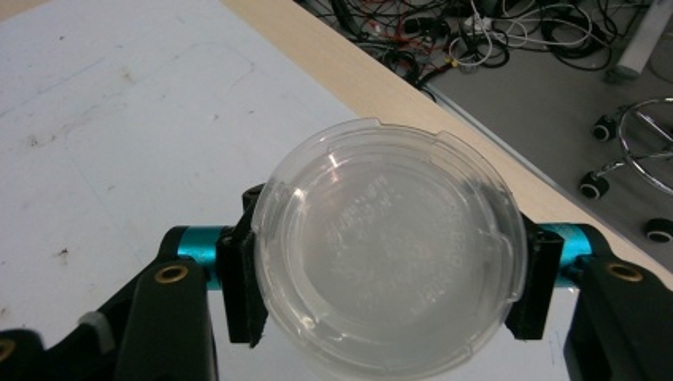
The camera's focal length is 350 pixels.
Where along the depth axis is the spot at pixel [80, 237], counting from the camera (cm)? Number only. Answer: 26
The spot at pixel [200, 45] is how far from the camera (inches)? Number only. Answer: 14
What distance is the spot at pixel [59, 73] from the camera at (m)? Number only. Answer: 0.34
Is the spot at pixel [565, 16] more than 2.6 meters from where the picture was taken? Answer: No
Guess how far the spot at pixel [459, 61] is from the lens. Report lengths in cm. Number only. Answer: 120
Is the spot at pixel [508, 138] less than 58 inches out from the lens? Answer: Yes
